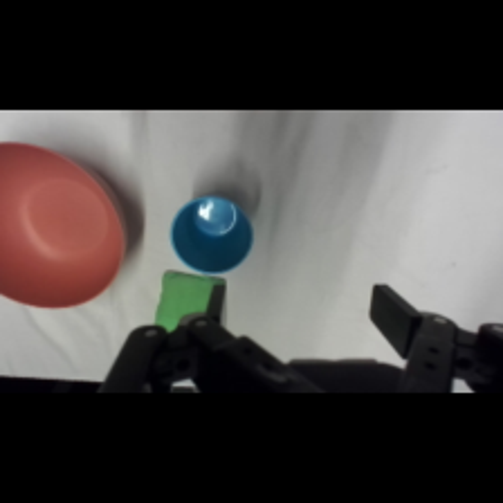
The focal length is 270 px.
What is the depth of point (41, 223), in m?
0.320
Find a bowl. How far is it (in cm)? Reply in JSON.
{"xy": [57, 239], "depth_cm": 32.8}
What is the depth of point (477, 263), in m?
0.384
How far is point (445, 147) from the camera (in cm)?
32.3
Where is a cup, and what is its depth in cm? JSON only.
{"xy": [212, 234], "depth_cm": 34.1}
